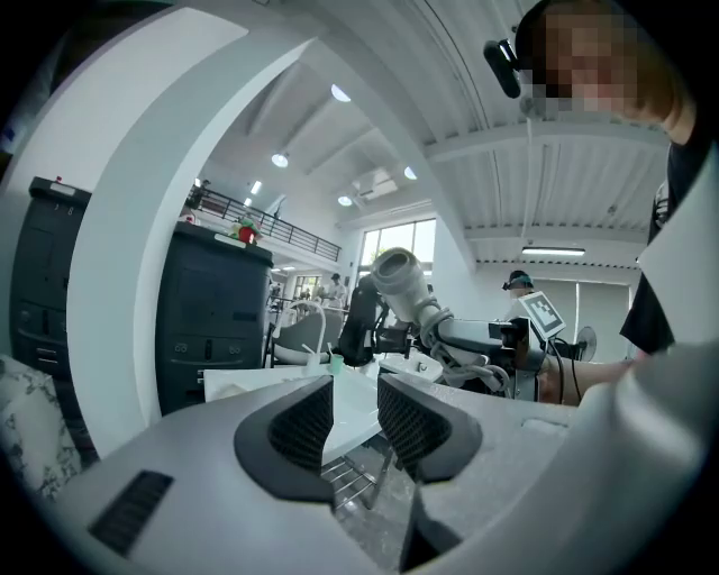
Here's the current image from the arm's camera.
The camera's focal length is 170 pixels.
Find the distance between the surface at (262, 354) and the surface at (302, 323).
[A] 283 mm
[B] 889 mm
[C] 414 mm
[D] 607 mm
A
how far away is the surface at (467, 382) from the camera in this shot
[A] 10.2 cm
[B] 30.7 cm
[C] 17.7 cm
C
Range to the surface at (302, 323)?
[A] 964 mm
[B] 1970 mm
A
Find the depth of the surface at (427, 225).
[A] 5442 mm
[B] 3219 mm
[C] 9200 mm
A
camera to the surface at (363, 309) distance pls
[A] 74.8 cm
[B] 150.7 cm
B
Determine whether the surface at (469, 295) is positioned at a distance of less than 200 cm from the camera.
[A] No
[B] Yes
A
